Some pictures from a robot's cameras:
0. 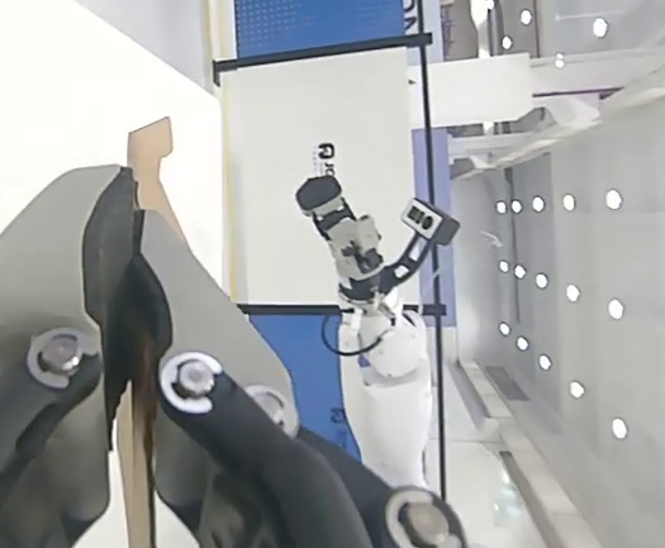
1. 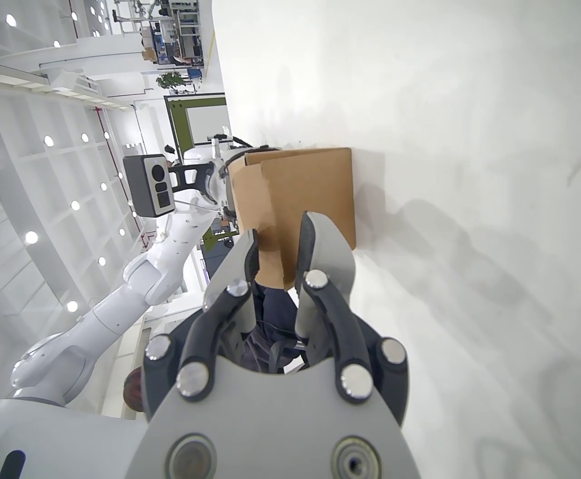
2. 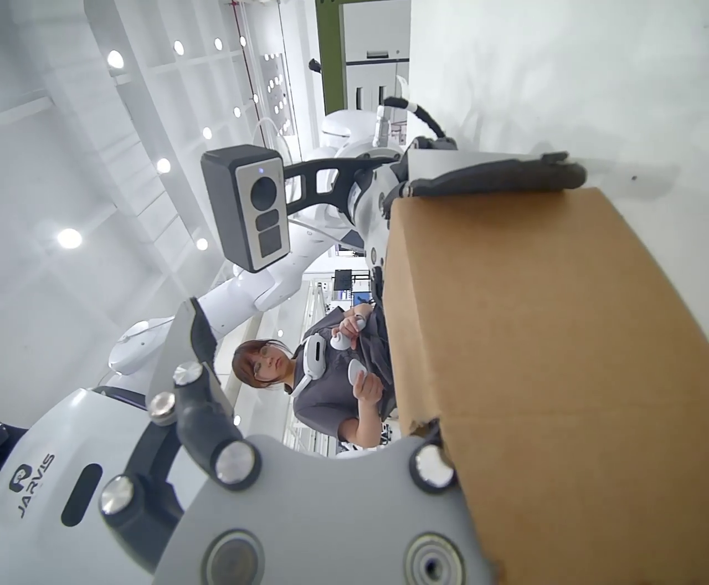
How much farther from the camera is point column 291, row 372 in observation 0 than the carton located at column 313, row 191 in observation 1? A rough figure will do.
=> 3.6 metres
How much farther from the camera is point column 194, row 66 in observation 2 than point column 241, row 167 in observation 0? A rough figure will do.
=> 1.1 metres
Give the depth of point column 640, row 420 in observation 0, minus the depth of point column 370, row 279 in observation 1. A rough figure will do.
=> 6.6 metres
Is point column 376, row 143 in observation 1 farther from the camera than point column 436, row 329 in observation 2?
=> yes
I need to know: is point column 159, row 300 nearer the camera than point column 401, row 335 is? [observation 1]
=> no
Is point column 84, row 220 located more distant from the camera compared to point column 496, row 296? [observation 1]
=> yes
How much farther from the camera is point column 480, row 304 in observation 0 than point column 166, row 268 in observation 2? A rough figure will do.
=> 3.3 metres
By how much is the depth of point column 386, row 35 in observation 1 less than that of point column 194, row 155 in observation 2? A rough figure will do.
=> 4.8 metres
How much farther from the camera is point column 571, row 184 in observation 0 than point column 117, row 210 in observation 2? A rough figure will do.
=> 3.2 metres
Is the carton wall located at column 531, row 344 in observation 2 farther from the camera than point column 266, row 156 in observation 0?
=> no
